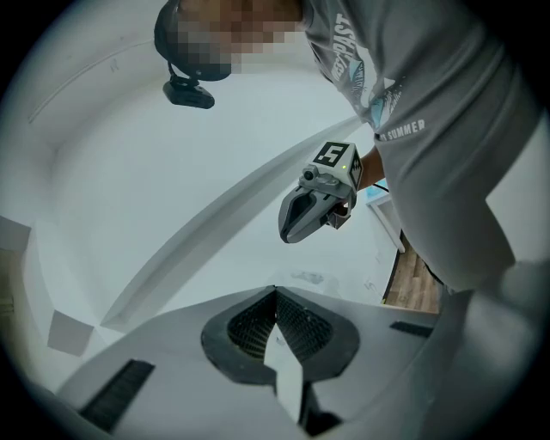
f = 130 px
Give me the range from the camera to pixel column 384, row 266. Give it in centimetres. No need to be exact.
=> Estimated at 95 centimetres.
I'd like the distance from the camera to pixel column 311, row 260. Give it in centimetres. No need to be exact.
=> Roughly 71 centimetres.
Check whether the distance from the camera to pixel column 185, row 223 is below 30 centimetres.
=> no
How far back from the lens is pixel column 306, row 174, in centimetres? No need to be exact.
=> 21 centimetres or so.
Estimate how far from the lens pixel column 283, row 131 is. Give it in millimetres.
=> The camera is 644 millimetres from pixel column 283, row 131.
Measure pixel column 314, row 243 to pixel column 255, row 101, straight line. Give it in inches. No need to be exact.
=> 37 inches
